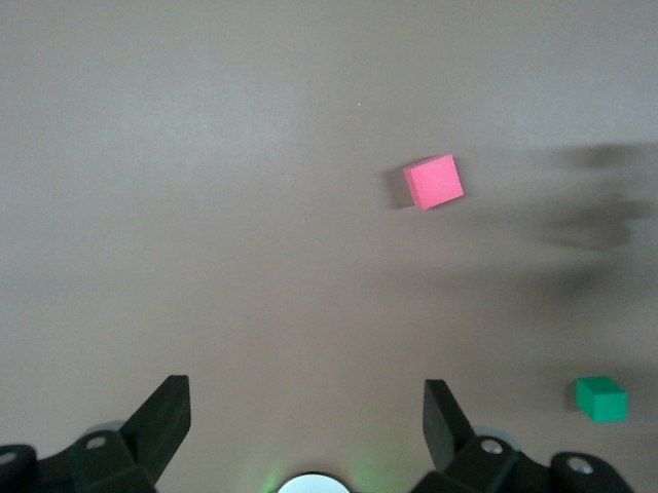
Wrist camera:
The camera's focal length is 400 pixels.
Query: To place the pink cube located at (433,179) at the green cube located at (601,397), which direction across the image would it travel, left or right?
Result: right
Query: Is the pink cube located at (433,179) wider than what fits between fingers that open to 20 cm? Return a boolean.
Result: false
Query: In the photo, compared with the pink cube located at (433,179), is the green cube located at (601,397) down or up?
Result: down
